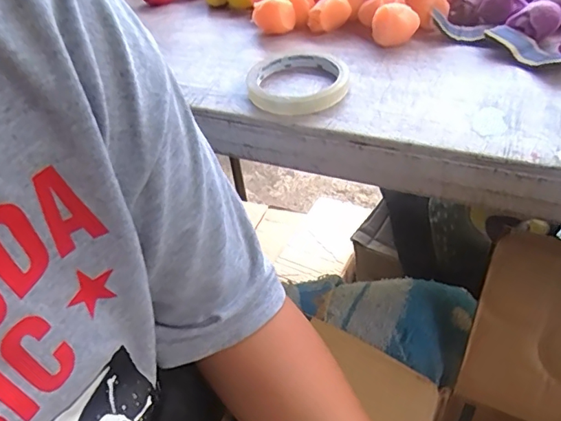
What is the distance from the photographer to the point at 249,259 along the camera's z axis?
1.099ft

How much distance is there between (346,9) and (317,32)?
1.43 inches

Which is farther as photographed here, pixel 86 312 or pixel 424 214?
pixel 424 214

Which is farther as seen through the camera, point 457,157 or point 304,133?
point 304,133

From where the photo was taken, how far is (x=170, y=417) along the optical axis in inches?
13.90

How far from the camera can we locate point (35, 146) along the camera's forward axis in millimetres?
196

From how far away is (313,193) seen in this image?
56.63 inches

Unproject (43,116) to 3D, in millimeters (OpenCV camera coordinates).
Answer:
(-95, -38, 195)

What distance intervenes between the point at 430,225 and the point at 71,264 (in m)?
0.503

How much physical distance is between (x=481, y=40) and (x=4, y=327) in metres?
0.454

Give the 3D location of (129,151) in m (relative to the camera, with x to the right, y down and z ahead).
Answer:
(-0.070, -0.027, 0.225)

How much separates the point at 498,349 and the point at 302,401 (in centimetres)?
18.8

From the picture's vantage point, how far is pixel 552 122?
0.369 metres

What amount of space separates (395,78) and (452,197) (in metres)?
0.124

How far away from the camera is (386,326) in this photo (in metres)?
0.442

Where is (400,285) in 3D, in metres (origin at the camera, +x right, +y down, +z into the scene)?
(0.120, 0.075, 0.487)

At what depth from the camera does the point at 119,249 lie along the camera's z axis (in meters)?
0.237

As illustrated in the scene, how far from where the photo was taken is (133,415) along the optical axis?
0.279m

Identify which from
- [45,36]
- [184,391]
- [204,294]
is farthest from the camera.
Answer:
[184,391]

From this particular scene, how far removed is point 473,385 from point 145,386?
27.9cm

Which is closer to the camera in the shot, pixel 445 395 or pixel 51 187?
pixel 51 187

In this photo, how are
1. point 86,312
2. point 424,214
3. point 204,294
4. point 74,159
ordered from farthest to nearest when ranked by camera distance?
1. point 424,214
2. point 204,294
3. point 86,312
4. point 74,159

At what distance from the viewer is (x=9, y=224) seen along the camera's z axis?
0.197 m
